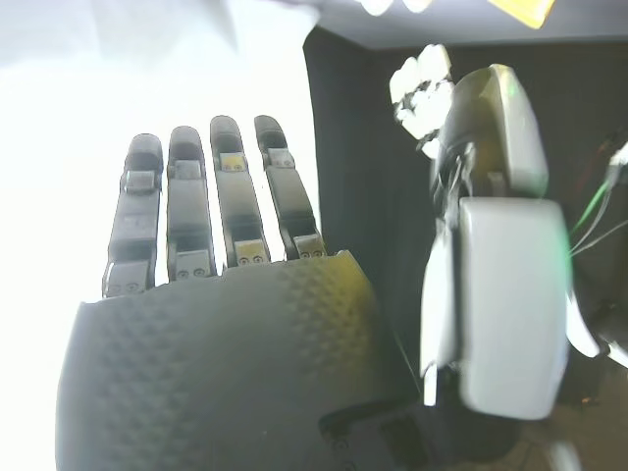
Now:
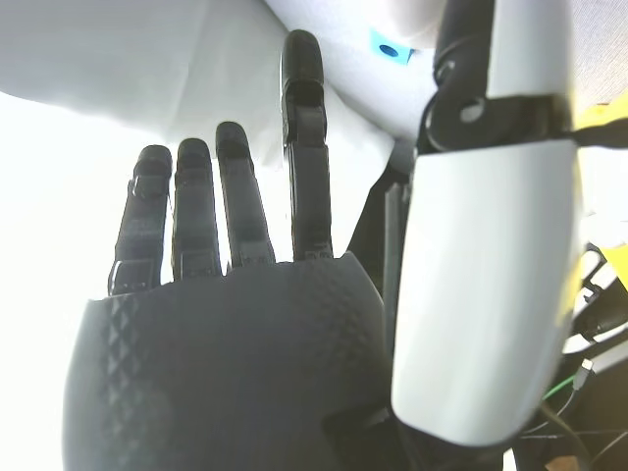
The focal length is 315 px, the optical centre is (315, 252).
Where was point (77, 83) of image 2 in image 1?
[33, 49]
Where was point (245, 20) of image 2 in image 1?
out of view
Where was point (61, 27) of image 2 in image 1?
out of view
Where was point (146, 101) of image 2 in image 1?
[82, 46]
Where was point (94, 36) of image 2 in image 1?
[30, 14]
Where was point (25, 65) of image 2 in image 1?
out of view
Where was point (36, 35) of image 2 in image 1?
out of view
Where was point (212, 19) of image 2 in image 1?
out of view
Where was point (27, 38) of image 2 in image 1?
out of view
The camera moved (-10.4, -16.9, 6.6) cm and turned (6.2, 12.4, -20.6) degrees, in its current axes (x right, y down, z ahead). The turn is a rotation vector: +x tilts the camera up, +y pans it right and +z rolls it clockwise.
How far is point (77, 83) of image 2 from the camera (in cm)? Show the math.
In image 1: (33, 49)
Lens distortion: too large to triangulate
Estimated depth ~ 20.1 cm
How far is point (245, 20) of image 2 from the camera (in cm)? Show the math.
In image 1: out of view, so can't triangulate
Estimated depth ~ 27.7 cm
